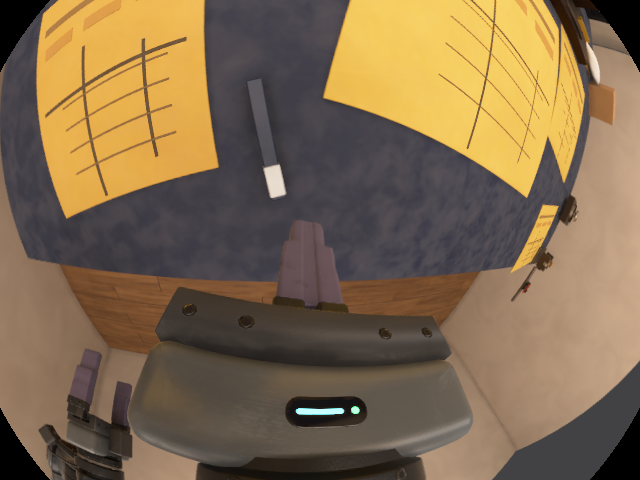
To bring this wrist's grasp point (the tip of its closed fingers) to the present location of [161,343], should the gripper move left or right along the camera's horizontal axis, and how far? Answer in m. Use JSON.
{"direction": "left", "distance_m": 0.030}

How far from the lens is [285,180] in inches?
10.72

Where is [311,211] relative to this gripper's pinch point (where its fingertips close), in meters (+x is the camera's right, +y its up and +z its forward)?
(-0.001, 0.040, 0.154)

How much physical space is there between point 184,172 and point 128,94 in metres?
0.134

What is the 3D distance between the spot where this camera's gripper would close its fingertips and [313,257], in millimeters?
44

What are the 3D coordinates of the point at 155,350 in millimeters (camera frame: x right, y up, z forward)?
(-42, -28, 39)

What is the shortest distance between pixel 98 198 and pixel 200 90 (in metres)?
0.212

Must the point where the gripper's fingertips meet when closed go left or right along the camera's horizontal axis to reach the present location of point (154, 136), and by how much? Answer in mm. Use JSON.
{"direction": "left", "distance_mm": 186}

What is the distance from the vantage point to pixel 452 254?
471mm

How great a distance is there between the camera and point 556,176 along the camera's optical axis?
486mm

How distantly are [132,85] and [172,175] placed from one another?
0.134 metres

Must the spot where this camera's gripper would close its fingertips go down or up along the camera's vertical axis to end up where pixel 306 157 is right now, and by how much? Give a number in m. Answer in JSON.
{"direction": "up", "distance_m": 0.104}

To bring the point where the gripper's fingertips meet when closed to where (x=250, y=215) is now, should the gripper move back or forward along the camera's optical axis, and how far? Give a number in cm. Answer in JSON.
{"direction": "forward", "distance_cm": 13.2}

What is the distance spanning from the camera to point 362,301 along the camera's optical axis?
1682 mm

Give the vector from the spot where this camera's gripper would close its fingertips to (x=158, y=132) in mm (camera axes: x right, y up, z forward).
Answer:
(-180, 126, 32)

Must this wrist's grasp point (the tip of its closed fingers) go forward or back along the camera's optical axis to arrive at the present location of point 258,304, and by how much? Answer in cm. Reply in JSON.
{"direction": "back", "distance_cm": 9.0}

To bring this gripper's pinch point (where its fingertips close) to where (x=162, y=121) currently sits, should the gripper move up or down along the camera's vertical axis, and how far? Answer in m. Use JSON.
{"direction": "up", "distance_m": 0.137}

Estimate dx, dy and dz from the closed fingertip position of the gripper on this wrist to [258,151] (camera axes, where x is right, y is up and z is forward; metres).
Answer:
(-0.063, 0.106, 0.089)

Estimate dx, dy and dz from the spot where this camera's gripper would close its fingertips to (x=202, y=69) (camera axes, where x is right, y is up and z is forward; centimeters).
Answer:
(-11.9, 18.8, 1.1)

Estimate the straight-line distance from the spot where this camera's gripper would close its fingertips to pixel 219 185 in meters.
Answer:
0.166
